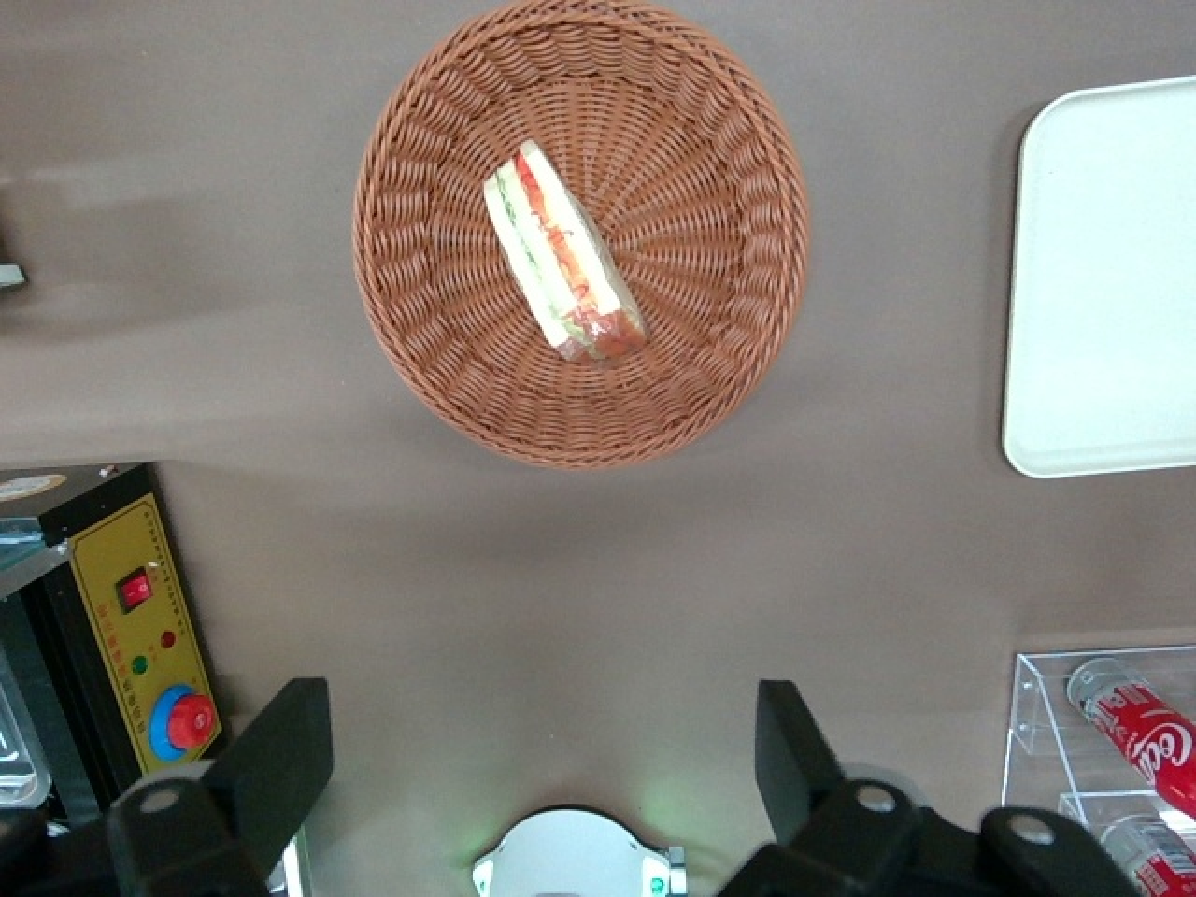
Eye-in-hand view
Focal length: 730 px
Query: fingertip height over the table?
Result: approximately 397 millimetres
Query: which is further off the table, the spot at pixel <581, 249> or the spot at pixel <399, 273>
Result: the spot at pixel <581, 249>
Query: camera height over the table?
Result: approximately 535 millimetres
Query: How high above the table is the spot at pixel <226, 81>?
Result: approximately 0 millimetres
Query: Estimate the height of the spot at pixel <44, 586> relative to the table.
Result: approximately 132 millimetres
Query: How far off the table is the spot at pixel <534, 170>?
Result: approximately 53 millimetres
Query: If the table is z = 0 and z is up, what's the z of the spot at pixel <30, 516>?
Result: approximately 119 millimetres
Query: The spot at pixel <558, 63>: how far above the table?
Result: approximately 22 millimetres
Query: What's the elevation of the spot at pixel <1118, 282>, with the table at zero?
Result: approximately 0 millimetres
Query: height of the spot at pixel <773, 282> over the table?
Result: approximately 46 millimetres
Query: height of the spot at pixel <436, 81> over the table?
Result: approximately 52 millimetres
